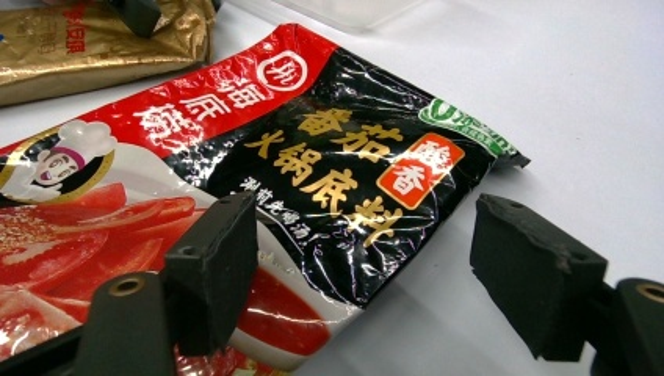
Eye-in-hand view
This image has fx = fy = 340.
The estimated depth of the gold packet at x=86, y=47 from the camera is 20 centimeters.
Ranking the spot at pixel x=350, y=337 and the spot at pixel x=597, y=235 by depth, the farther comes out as the spot at pixel x=597, y=235.
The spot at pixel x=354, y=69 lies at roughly 17 centimeters from the camera.
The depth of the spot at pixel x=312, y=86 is 17 centimeters.
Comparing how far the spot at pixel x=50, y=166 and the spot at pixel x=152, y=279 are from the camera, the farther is the spot at pixel x=50, y=166.
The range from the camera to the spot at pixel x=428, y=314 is 12 centimeters.
